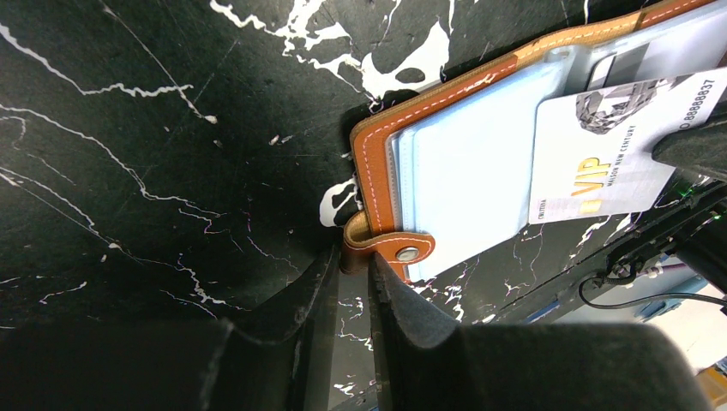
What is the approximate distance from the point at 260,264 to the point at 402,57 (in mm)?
85

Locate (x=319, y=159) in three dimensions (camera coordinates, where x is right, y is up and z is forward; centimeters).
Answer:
(-1.1, 1.5, 11.4)

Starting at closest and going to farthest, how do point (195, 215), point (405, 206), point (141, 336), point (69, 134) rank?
point (141, 336), point (69, 134), point (195, 215), point (405, 206)

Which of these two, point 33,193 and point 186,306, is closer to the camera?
point 33,193

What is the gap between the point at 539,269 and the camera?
269mm

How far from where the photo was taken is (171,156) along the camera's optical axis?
9.3cm

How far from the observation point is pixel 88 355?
1.24 inches

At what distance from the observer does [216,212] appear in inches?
4.36

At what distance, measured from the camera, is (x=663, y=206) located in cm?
30.1

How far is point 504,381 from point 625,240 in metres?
0.37

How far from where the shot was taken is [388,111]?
108 millimetres

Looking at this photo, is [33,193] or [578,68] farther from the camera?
[578,68]

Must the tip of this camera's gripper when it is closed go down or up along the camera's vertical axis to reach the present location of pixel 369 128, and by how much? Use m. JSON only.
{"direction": "up", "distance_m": 0.041}

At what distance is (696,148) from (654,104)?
23mm

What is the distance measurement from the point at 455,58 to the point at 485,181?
52 mm

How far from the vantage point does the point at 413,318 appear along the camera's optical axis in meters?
0.08

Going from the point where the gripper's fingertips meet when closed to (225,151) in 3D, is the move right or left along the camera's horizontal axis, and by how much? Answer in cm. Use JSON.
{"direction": "left", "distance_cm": 3.2}

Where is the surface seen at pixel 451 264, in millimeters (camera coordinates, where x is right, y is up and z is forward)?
(46, -27, 180)

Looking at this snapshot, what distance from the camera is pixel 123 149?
8.6cm

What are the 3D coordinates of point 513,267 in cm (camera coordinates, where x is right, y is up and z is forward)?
(10.4, -3.8, 24.3)

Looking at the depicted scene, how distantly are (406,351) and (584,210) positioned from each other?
0.16 meters

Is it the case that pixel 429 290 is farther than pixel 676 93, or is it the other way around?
pixel 429 290

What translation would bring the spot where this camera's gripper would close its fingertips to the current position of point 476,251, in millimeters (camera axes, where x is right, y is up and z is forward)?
(61, -3, 33)

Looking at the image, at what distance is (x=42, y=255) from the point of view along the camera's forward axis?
0.10 metres

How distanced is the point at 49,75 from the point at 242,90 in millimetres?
37

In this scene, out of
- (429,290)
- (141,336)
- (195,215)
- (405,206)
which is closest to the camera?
(141,336)

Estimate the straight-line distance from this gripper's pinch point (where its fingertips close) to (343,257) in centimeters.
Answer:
0.3
